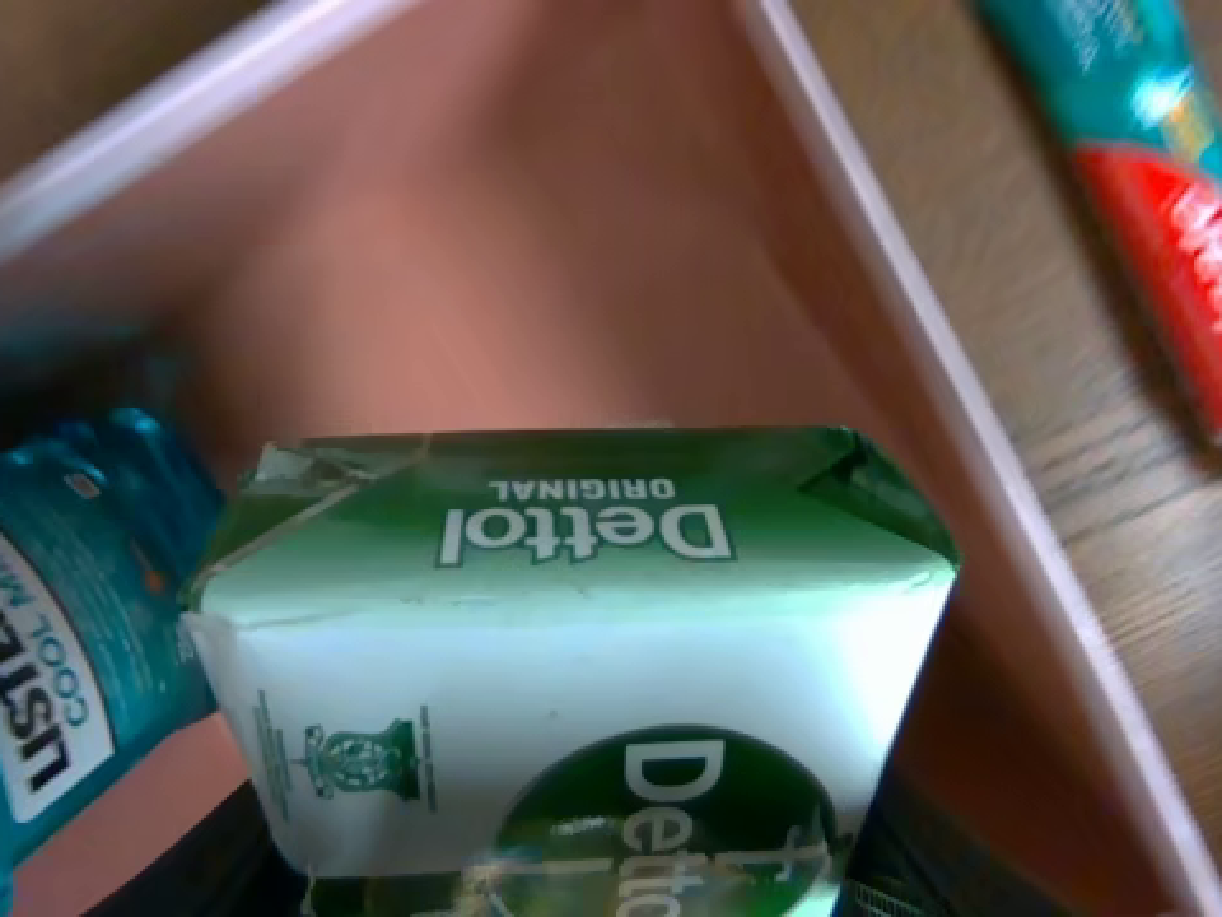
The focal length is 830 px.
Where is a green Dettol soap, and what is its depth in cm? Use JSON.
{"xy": [563, 638], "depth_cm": 5.4}
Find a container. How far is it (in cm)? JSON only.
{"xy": [456, 215], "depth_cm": 20.5}
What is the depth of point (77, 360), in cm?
20.6
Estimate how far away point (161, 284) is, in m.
0.190
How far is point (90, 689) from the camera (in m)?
0.149
